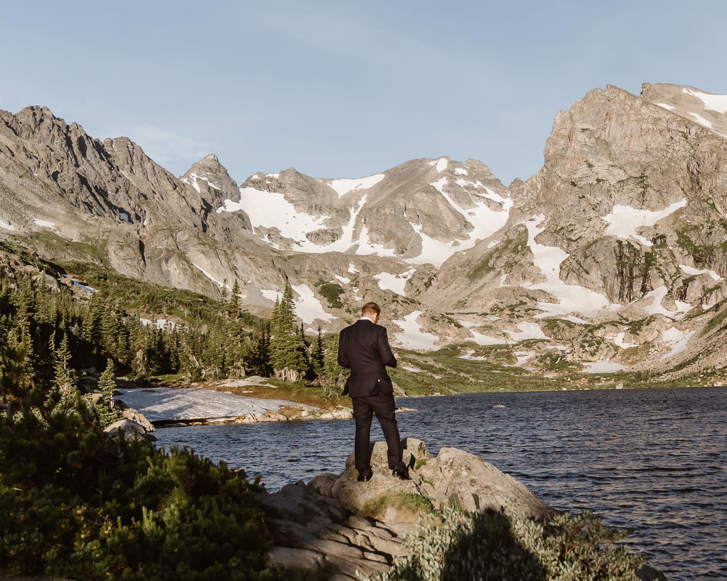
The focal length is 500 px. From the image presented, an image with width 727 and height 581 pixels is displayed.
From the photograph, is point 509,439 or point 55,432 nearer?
point 55,432

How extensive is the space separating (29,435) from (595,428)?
213ft

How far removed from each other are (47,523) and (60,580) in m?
0.98

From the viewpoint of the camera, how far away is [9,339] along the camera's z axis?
53.4 meters

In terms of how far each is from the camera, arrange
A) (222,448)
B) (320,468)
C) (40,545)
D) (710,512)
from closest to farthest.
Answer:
(40,545)
(710,512)
(320,468)
(222,448)

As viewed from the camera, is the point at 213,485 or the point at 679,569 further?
the point at 679,569

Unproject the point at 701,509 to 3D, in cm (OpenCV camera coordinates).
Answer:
(1588, 1032, 2367)

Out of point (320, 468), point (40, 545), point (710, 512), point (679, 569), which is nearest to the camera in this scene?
point (40, 545)

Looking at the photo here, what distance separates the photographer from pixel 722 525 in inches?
840

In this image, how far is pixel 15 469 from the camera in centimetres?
912

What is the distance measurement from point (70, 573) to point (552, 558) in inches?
298

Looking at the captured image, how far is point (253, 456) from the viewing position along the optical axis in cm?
3941

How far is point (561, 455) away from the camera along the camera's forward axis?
3984cm

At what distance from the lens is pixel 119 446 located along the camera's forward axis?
10.7 metres

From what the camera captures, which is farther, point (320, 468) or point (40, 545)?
point (320, 468)

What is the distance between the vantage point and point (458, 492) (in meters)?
13.4

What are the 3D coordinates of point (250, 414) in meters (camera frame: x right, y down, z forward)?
(-17.34, 19.13, 77.44)

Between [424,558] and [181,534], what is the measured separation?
13.0 ft

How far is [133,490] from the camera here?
9.39 metres

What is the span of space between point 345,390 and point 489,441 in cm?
4240

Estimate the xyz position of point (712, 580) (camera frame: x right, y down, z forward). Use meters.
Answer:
(10.83, 9.01, 15.61)

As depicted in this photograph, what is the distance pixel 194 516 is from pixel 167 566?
1.09 metres

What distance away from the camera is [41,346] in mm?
74625
